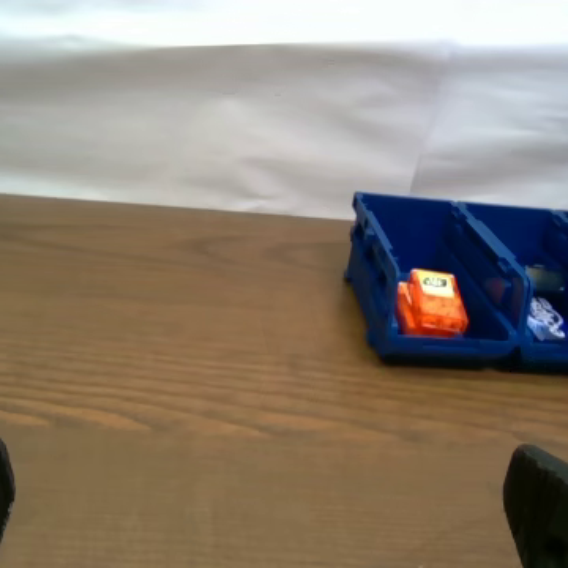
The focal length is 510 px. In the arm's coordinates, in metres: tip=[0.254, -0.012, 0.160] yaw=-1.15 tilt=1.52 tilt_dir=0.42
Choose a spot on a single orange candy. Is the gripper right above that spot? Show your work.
Single orange candy: pixel (434, 303)
Spot straight below the gripper: below the picture
Gap right in the picture: about 0.138 m
Gap up in the picture: about 0.277 m
Picture right, in the arm's axes = (cos(yaw), sin(yaw)) = (cos(-1.15), sin(-1.15)) = (0.408, -0.913)
Picture up, in the arm's axes = (-sin(yaw), cos(yaw)) = (0.913, 0.408)
Move = gap right * picture right + gap up * picture up = 0.138 * (0.408, -0.913) + 0.277 * (0.913, 0.408) = (0.309, -0.013) m
New position = tip + move = (0.254, -0.012) + (0.309, -0.013) = (0.563, -0.025) m
Distance to move = sqrt(0.309^2 + (-0.013)^2) = 0.309 m
Lined up (within 0.02 m)? 0.309 >= 0.02, so no
